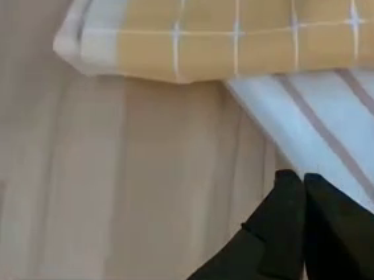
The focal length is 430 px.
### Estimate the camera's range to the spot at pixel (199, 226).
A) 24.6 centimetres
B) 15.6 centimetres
A) 24.6 centimetres

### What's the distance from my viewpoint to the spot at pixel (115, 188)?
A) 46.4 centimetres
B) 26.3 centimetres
B) 26.3 centimetres

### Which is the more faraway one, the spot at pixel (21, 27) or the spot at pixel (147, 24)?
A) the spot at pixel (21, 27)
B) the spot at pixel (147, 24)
A) the spot at pixel (21, 27)

